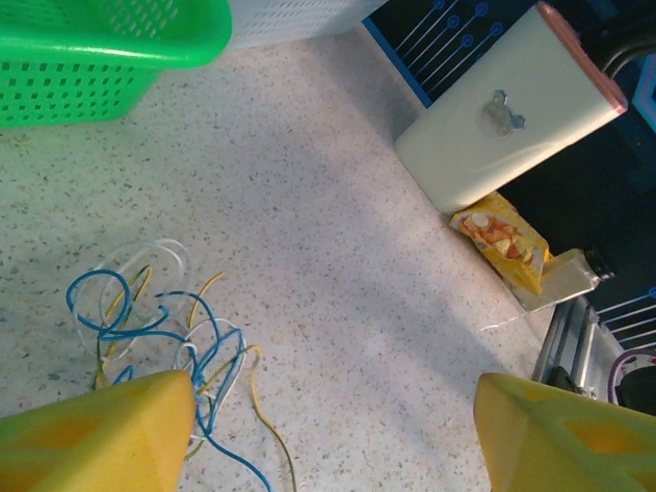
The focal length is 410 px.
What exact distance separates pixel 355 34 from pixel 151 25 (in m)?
0.390

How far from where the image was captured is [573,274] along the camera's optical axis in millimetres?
453

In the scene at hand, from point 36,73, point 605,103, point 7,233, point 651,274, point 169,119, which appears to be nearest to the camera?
point 36,73

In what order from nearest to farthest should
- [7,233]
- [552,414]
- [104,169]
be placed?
[552,414] → [7,233] → [104,169]

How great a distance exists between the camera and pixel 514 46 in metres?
0.379

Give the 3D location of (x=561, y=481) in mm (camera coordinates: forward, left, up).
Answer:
(61, -35, -35)

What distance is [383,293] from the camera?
14.21 inches

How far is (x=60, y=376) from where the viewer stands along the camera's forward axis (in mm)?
193

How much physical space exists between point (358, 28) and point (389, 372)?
51.8cm

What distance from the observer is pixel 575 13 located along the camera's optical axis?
1.729 feet

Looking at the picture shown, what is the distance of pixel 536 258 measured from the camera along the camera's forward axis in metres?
0.468

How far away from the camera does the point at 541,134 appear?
0.394 meters

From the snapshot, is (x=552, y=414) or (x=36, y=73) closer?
(x=552, y=414)

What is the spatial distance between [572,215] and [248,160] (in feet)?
1.696

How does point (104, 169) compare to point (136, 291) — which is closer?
point (136, 291)

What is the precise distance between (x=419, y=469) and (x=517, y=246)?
284mm

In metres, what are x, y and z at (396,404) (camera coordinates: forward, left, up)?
(0.309, -0.053, -0.121)

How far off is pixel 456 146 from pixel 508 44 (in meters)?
0.108

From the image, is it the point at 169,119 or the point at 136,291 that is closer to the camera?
the point at 136,291

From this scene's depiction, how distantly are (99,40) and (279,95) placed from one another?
246mm

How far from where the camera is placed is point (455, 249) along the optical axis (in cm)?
47.4

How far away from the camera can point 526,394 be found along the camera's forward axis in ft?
0.256

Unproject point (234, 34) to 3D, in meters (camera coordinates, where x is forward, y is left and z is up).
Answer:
(0.348, 0.081, 0.183)
